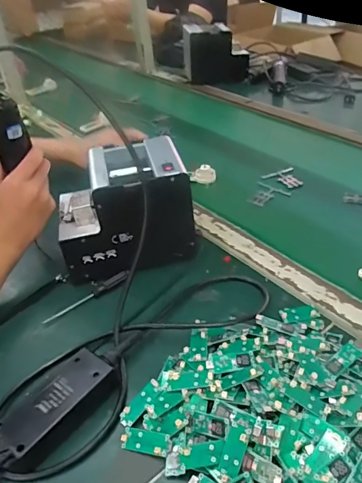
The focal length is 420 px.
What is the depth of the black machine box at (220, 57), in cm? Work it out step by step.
Endpoints: (183, 54), (249, 54)
Real span ≈ 19.3 cm
Apparent span = 249 - 183 = 66 px
Depth = focal length · real span / apparent span = 420 · 19.3 / 66 = 122.8 cm
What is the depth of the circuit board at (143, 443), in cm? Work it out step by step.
Endpoints: (121, 437), (171, 447)
Real span ≈ 4.9 cm
Apparent span = √((171 - 121)² + (447 - 437)²) = 51 px
Depth = focal length · real span / apparent span = 420 · 4.9 / 51 = 40.4 cm
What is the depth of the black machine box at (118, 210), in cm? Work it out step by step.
Endpoints: (101, 147), (101, 281)
Real span ≈ 19.0 cm
Apparent span = 281 - 147 = 134 px
Depth = focal length · real span / apparent span = 420 · 19.0 / 134 = 59.6 cm
